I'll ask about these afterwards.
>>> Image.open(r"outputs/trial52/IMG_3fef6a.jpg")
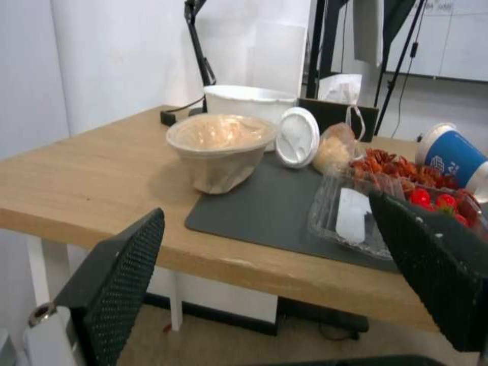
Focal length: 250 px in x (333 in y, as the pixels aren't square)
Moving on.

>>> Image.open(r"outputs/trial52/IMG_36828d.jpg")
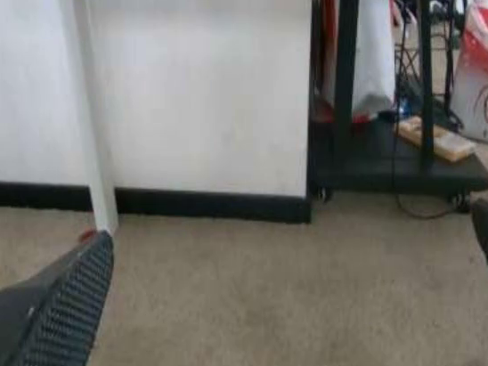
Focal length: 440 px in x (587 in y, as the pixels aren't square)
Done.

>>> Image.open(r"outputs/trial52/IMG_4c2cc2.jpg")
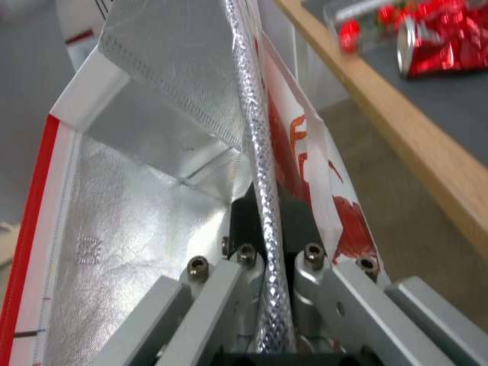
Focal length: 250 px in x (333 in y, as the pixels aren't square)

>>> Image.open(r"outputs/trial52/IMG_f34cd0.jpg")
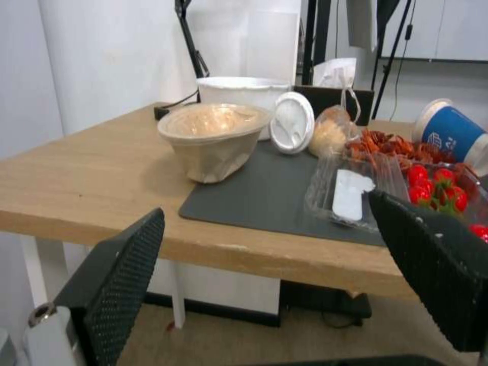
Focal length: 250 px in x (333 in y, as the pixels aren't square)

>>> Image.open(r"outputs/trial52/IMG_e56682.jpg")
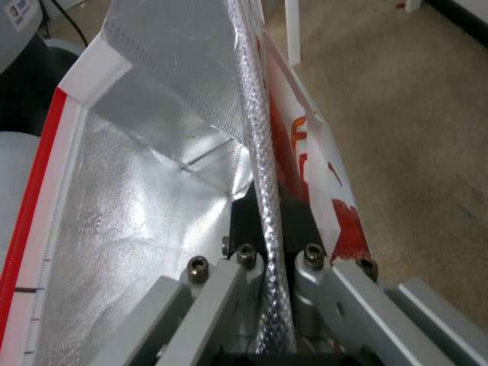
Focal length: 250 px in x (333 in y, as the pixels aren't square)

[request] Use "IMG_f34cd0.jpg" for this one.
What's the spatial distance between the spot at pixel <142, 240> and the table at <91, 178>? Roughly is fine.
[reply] roughly 32 cm
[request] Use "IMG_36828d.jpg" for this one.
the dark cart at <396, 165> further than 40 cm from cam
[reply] yes
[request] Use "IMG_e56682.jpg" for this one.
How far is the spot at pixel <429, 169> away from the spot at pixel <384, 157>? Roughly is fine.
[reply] Best guess: 11 cm.
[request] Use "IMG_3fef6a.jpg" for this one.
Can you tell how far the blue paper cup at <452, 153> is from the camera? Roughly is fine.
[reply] Depth: 44 cm.
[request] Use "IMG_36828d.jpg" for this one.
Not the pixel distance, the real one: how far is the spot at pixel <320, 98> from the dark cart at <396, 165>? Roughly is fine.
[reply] Just about 26 cm.
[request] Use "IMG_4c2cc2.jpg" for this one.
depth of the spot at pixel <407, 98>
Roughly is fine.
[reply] It's 30 cm away.
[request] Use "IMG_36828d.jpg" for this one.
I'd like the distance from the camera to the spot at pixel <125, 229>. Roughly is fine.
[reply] About 94 cm from the camera.
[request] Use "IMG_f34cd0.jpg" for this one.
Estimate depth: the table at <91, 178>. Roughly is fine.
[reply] That's 35 cm.
